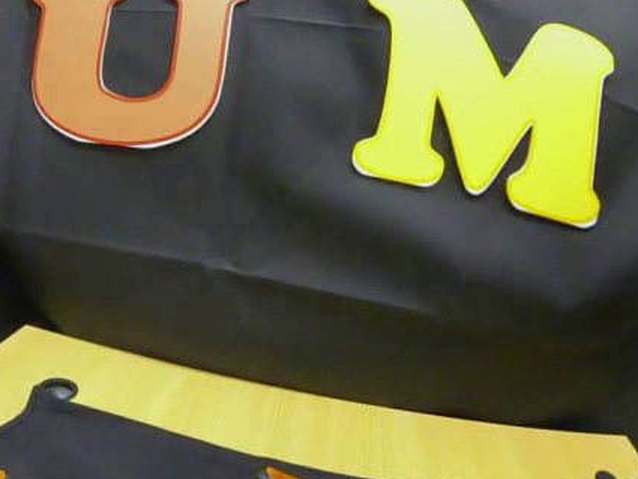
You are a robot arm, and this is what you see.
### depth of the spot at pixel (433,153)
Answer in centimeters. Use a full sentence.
The range from the camera to the spot at pixel (433,153) is 66.1 cm.

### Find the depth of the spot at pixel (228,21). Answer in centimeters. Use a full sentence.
The range from the camera to the spot at pixel (228,21) is 61.3 cm.

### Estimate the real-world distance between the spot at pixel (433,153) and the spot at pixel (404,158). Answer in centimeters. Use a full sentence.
The spot at pixel (433,153) and the spot at pixel (404,158) sit about 4.3 cm from each other.

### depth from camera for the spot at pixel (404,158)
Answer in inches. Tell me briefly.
The spot at pixel (404,158) sits 26.0 in from the camera.

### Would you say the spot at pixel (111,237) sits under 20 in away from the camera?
No

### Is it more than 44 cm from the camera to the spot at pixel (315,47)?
Yes

